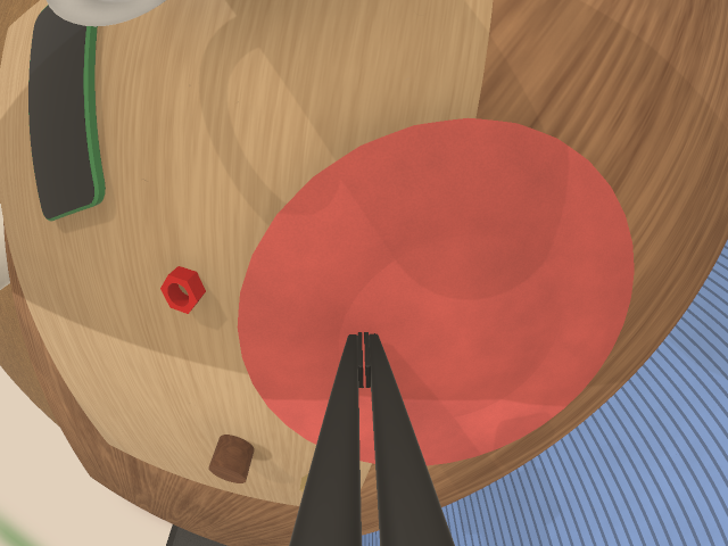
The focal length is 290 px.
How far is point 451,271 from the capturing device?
0.396ft

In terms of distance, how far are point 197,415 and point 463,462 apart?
0.23m

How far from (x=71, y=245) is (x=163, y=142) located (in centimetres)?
10.7

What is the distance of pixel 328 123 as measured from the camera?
0.321ft

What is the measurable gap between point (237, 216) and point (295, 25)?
8.2 centimetres

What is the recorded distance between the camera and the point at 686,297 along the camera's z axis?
0.14 meters

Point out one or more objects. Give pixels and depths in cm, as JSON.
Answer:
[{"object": "cylinder", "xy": [232, 458], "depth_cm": 17.0}, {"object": "plate", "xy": [443, 283], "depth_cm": 12.3}, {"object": "nut", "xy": [176, 292], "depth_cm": 12.6}]

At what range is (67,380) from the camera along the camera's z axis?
0.18 metres

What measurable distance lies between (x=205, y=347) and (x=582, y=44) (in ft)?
0.82

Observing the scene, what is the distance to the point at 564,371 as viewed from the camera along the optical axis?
0.14m

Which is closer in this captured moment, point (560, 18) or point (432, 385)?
point (560, 18)

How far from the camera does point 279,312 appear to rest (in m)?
0.12

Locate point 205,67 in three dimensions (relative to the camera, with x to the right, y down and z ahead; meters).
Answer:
(-0.064, -0.083, 0.084)

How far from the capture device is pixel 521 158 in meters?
0.09

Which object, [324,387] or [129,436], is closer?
[324,387]

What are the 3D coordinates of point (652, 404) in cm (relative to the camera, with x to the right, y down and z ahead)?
(39.3, 17.9, 22.5)

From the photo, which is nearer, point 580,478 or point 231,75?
point 231,75

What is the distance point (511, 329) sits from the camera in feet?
0.44
